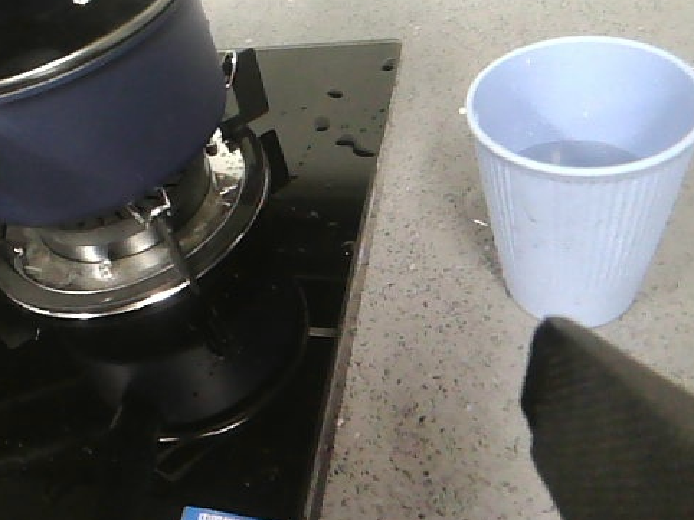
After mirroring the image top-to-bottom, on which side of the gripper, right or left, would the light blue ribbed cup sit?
Right

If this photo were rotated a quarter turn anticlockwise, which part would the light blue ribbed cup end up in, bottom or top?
Top

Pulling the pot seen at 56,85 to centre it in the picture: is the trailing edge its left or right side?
Left

